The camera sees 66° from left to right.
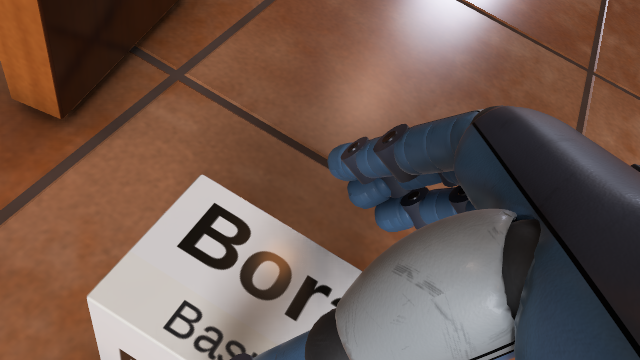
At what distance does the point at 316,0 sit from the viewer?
1.603 ft

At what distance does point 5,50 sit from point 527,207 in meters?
0.30

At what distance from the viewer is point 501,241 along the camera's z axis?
3.03 inches

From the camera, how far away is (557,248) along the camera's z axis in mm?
69

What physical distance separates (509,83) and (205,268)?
0.42 meters

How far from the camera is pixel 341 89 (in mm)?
421

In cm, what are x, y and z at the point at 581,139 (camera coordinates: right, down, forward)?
(5.0, -0.8, 9.5)

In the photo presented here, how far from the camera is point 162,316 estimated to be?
0.499ft

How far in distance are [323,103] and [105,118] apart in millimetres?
165

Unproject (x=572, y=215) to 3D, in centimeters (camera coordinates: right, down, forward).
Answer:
(3.7, 0.5, 7.2)

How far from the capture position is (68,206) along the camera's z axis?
293 mm

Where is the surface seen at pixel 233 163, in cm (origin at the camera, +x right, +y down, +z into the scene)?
(-6.0, -1.1, 34.4)

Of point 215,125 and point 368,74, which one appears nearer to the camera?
point 215,125

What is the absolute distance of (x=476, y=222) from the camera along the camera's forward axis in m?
0.08

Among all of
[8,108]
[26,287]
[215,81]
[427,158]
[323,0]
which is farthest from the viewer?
[323,0]

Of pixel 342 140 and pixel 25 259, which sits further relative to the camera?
pixel 342 140

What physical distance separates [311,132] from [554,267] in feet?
1.05

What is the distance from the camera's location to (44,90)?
298 millimetres

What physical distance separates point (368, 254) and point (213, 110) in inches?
6.10

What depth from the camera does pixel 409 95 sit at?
1.448 ft

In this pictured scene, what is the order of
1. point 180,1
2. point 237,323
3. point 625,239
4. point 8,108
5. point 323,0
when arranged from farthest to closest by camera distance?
point 323,0
point 180,1
point 8,108
point 237,323
point 625,239

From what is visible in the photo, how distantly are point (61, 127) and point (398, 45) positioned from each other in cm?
30.7

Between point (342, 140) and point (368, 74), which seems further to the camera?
point (368, 74)
